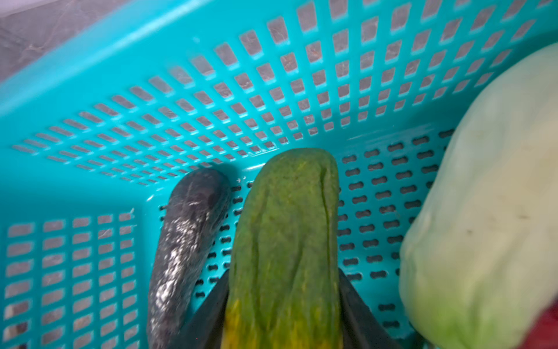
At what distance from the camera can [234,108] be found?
0.336ft

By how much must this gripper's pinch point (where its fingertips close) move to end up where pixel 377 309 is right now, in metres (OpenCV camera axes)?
(0.061, 0.033, 0.029)

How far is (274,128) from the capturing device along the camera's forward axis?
0.12m

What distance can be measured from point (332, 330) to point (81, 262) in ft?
0.59

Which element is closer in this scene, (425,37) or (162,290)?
(425,37)

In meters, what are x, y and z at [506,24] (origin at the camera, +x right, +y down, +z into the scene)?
(0.088, -0.053, 0.077)

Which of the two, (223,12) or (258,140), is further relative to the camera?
(258,140)

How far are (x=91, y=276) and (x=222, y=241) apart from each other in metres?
0.09

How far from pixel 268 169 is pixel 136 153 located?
93 millimetres

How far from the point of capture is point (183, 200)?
132mm

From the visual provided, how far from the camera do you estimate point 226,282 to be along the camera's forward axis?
80 millimetres

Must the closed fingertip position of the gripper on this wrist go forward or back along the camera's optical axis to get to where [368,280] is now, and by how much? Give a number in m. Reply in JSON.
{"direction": "forward", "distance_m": 0.032}

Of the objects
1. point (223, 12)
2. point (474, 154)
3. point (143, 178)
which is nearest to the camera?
point (223, 12)

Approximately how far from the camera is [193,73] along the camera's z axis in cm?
7.9

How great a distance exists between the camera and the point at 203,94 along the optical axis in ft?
0.30

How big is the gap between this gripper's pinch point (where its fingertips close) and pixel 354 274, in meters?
0.06

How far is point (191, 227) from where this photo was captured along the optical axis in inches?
5.10

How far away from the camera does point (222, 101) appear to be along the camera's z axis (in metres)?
0.09

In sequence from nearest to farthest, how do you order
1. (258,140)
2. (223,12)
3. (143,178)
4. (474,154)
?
1. (223,12)
2. (474,154)
3. (258,140)
4. (143,178)

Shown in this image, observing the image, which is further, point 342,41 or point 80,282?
point 80,282

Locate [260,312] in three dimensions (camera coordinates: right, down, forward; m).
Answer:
(-0.007, 0.044, 0.063)

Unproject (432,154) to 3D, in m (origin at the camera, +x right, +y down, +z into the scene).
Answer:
(0.096, -0.008, 0.126)

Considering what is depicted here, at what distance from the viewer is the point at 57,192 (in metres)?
0.13

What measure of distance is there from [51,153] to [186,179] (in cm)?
7.1

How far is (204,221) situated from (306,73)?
0.10 metres

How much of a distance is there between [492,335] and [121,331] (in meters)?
0.22

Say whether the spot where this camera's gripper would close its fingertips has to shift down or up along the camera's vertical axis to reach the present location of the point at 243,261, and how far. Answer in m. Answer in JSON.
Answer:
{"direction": "up", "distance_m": 0.019}
